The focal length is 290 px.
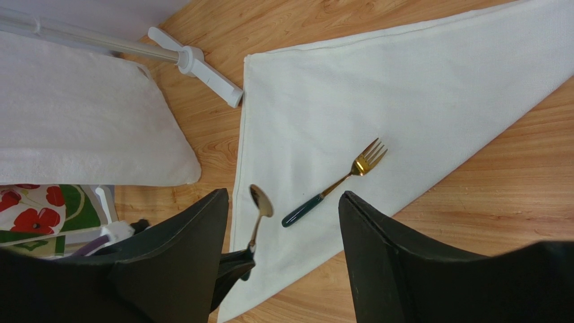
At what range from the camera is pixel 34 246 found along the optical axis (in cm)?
51.0

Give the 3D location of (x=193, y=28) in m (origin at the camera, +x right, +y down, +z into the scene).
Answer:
(-0.193, -0.283, 0.614)

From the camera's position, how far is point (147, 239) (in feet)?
0.27

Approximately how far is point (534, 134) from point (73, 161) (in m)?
0.55

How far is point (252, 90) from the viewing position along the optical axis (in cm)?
49.1

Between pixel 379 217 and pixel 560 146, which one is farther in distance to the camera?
pixel 560 146

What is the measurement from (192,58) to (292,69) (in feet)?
0.79

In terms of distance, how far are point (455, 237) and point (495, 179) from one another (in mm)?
71

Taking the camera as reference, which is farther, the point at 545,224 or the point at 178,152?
the point at 178,152

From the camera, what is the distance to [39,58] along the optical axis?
491 mm

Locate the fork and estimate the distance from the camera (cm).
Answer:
[335, 185], 38.4 cm

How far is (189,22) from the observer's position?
2.051 feet

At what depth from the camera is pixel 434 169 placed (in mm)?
313

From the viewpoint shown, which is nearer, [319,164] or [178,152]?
[319,164]

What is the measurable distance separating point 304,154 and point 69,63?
0.47m

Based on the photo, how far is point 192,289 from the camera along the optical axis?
92 mm

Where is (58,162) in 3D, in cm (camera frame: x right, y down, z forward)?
(-30.7, 0.3, 39.0)

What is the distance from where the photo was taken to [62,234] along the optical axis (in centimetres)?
54.2
